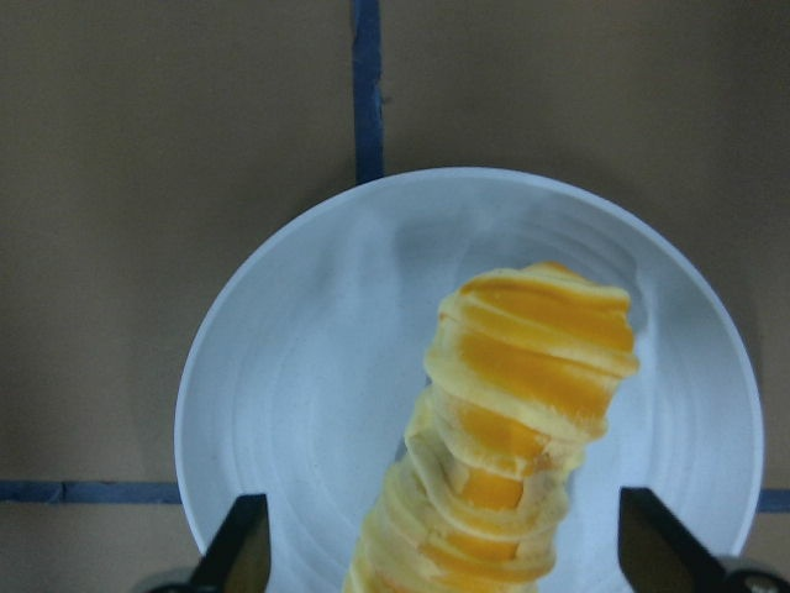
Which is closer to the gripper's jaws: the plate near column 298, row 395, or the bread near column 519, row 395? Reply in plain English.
The bread is the closer one.
